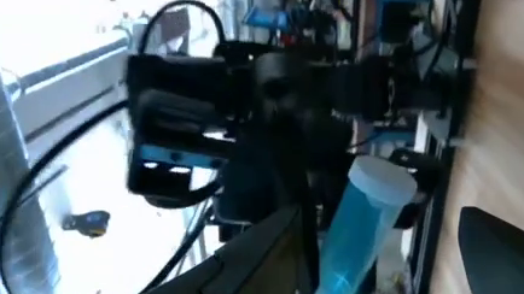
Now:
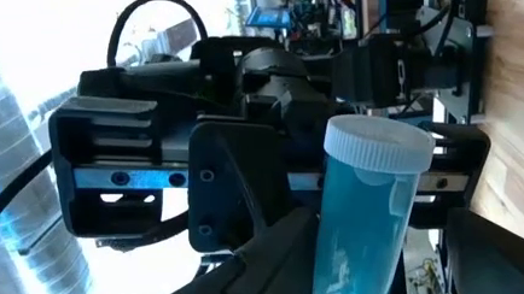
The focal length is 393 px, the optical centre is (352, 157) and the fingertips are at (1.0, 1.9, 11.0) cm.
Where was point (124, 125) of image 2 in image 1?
[185, 117]
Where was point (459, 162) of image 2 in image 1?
[423, 183]
